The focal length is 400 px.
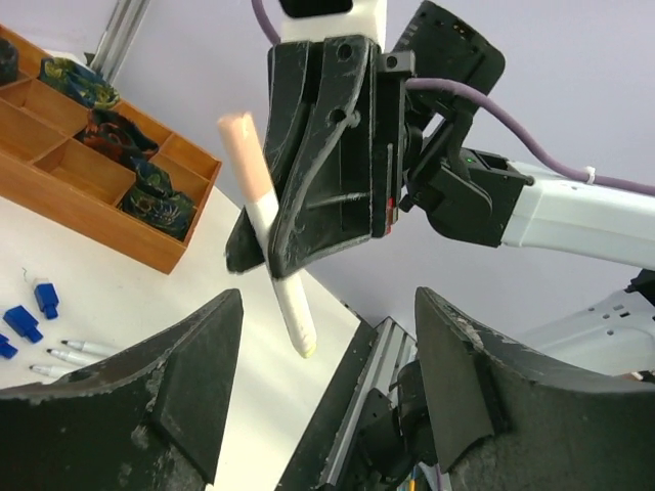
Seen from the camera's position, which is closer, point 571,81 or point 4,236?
point 4,236

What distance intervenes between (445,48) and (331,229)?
146 mm

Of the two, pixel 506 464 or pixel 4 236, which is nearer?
pixel 506 464

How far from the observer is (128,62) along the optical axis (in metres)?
0.761

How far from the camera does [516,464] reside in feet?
0.221

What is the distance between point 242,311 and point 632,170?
0.661m

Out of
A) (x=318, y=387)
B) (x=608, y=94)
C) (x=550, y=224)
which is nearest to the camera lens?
(x=550, y=224)

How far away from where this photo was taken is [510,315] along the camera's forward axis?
0.703 m

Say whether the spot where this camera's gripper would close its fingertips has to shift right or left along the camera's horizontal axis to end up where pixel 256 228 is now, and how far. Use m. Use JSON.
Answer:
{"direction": "left", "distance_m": 0.028}

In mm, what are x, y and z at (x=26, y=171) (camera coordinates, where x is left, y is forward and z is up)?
(307, 394, 73)

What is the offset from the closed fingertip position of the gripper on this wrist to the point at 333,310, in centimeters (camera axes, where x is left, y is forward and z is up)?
(-0.1, 51.3, -8.9)

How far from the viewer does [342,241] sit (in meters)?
0.207

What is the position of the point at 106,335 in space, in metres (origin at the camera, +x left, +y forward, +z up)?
(0.215, 0.375, -0.086)

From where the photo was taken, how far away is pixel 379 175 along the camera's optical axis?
207 millimetres

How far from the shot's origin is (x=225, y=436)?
37.9cm

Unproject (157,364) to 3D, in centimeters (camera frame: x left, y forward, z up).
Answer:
(3.6, 8.0, -2.4)

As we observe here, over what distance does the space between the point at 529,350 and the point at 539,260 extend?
644 mm

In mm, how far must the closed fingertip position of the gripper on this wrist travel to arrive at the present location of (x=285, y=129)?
86

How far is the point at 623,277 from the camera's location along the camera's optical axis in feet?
2.079

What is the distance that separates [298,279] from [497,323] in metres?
0.636

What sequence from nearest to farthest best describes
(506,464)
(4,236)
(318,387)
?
(506,464) < (4,236) < (318,387)

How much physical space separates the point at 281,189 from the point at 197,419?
0.102 m

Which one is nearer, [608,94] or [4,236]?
[4,236]

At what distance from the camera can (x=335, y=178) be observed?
0.203 metres

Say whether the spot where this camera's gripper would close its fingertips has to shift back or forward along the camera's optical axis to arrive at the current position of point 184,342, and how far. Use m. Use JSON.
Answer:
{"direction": "back", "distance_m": 0.056}

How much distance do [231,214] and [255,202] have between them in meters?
0.544

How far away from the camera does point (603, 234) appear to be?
300 mm
